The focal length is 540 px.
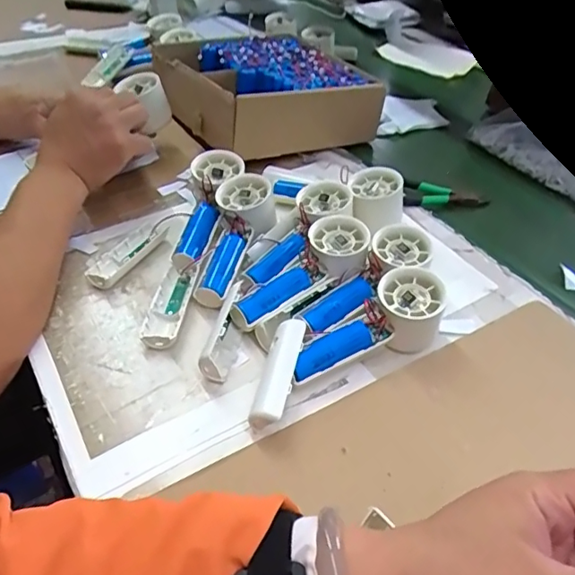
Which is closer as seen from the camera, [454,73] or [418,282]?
[418,282]

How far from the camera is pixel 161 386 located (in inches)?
17.10

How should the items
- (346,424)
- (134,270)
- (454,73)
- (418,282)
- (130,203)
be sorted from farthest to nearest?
(454,73)
(130,203)
(134,270)
(418,282)
(346,424)

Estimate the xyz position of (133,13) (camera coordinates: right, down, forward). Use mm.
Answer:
(-319, -568, 1112)

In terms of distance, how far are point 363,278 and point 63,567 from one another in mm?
327

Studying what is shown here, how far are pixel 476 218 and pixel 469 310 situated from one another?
0.179 metres

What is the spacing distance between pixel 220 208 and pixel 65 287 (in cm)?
16.8

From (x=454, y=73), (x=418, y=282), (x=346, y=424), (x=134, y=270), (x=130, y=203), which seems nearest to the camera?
(x=346, y=424)

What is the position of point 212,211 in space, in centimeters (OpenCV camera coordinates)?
(-7.8, -7.9, 56.1)

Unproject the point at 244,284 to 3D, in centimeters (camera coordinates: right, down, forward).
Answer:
(-3.9, -0.3, 48.9)

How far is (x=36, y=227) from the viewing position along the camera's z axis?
477mm

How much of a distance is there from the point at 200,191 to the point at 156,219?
58 mm

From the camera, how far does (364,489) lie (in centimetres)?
37.6

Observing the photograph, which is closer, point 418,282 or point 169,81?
point 418,282

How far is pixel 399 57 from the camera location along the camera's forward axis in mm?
1008

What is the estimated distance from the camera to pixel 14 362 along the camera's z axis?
0.439m

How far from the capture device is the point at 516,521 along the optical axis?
23.6 centimetres

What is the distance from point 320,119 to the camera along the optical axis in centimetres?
68.5

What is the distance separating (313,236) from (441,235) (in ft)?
0.563

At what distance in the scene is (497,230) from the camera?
2.062 feet

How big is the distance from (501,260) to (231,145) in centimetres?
33.0

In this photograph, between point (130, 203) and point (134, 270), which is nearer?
point (134, 270)

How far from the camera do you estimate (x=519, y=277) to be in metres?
0.552
